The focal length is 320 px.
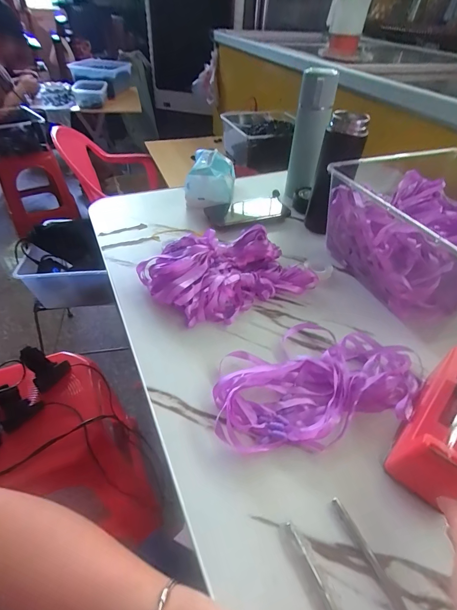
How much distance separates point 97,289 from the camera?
0.94 metres

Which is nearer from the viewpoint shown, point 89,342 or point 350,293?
point 350,293

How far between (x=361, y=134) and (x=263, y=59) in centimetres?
163.5

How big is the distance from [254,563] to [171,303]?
0.992 feet

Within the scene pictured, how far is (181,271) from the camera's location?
472 mm

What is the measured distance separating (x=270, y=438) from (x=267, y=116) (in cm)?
146.0

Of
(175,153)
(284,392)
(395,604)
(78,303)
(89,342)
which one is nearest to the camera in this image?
(395,604)

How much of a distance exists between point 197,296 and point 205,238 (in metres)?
0.12

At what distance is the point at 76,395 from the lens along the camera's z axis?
68.2cm

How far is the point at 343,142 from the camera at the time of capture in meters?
0.54

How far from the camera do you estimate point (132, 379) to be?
1.20 m

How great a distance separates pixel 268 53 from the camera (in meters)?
1.74

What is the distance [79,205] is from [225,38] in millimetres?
1333

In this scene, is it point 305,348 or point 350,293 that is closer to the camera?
point 305,348

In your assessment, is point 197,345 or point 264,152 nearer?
point 197,345

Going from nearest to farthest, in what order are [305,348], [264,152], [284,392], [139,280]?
[284,392], [305,348], [139,280], [264,152]

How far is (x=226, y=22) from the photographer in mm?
2071

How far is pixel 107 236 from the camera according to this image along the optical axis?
1.979 ft

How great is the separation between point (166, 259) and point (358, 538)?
407 millimetres

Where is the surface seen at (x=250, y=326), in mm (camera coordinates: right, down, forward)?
(31, 30, 456)

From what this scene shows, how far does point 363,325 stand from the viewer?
0.47m

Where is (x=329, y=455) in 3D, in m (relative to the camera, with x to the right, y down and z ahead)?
(0.102, 0.152, 0.327)

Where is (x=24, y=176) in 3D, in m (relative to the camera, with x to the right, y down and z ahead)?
(-1.281, -0.806, 2.022)
